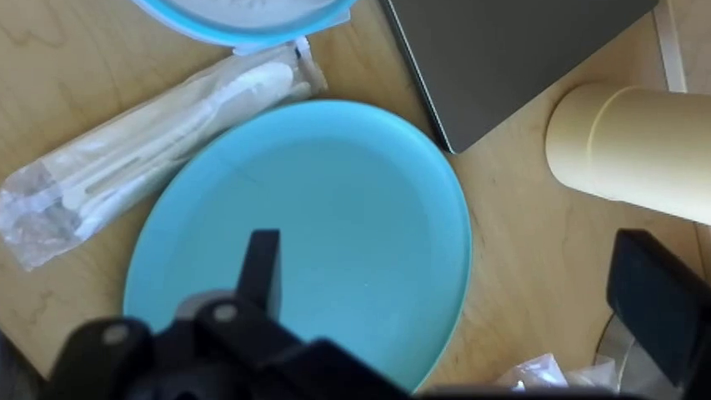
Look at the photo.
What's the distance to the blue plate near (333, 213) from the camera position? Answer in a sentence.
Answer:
The z-distance from the camera to the blue plate near (333, 213) is 43.4 centimeters.
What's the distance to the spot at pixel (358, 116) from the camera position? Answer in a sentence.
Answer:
The z-distance from the camera to the spot at pixel (358, 116) is 41.3 centimeters.
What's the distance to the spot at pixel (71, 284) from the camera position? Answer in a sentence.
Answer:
The z-distance from the camera to the spot at pixel (71, 284) is 35.5 centimeters.
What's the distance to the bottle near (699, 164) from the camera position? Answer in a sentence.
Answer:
The z-distance from the camera to the bottle near (699, 164) is 43.4 centimeters.
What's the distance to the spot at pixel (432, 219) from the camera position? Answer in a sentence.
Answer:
The z-distance from the camera to the spot at pixel (432, 219) is 46.7 centimeters.
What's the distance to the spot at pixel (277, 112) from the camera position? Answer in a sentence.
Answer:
The z-distance from the camera to the spot at pixel (277, 112) is 38.3 centimeters.
